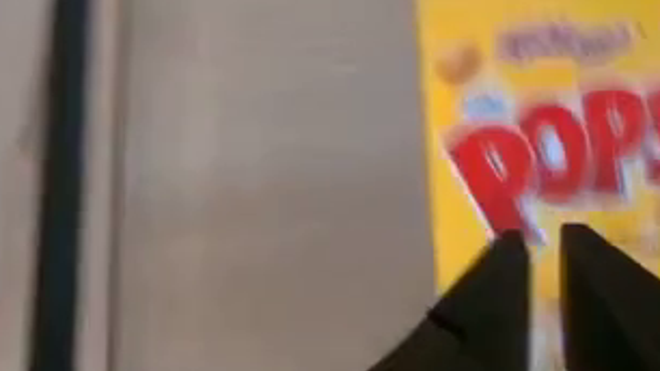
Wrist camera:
quick check: the surface at <581, 236> or the surface at <497, 341> closer to cam?

surface at <497, 341>

how far between the surface at <581, 236> and the surface at <477, 14>
Measure in inches. Just the number.

3.3

How far from the camera would you say the surface at <438, 1> is? Measure in inches. Just the number.

6.6

Distance of the surface at <290, 76> from camera < 11 inches? (Y/N)

Y

How far from the surface at <574, 238> is the surface at <497, 341>? Measure in inches. Just the number.

1.3

